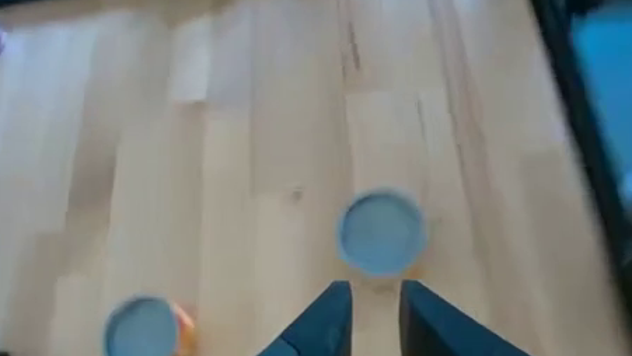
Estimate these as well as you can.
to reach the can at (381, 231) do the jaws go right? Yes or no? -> Yes
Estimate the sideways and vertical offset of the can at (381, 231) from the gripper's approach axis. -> Shift 1.0 inches right and 2.5 inches down.
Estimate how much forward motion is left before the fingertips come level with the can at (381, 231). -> 8.3 inches in the pointing direction.
